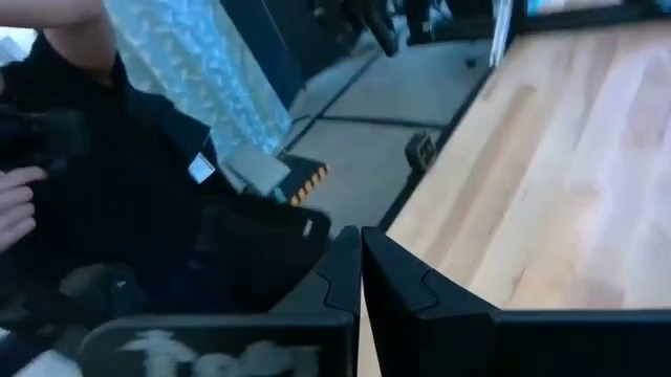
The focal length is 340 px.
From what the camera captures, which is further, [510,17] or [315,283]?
[510,17]

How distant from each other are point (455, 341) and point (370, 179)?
1.980 metres

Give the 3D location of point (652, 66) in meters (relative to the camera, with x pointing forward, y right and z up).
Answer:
(0.522, 0.491, 0.184)

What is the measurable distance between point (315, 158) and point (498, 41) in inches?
70.91

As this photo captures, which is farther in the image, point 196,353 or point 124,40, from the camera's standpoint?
point 124,40

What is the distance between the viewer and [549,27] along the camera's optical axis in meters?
0.703

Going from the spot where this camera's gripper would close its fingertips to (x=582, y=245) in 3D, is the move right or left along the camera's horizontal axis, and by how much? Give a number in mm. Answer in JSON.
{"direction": "right", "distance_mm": 270}

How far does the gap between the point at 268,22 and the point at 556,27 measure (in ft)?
8.453

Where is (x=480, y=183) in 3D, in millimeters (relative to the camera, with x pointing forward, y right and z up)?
(501, 216, 4)

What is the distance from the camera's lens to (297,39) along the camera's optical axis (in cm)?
308.7

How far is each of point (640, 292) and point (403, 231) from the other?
26.2 centimetres

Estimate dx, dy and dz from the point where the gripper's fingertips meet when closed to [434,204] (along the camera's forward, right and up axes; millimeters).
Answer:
(400, 140, -9)

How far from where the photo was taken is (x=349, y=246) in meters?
0.088

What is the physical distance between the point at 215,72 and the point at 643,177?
239.4 cm

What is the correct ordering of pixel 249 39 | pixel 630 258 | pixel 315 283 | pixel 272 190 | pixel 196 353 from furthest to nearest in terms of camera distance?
1. pixel 249 39
2. pixel 272 190
3. pixel 630 258
4. pixel 315 283
5. pixel 196 353

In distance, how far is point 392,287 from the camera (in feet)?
0.236

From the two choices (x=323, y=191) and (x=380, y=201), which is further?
(x=323, y=191)

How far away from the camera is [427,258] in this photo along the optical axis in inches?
17.77

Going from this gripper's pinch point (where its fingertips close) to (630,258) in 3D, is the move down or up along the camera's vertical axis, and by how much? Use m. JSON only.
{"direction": "down", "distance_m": 0.057}

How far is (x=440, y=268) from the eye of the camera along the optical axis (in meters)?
0.433

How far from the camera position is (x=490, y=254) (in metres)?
0.419

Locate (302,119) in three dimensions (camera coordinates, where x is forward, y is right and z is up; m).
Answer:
(2.949, -0.268, 0.572)

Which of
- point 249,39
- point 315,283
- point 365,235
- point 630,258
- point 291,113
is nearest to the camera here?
point 315,283

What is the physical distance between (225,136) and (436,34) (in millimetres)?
1915

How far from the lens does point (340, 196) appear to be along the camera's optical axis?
2034 millimetres

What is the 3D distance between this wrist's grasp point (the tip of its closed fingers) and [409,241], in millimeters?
389

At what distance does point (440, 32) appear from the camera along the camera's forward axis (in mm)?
870
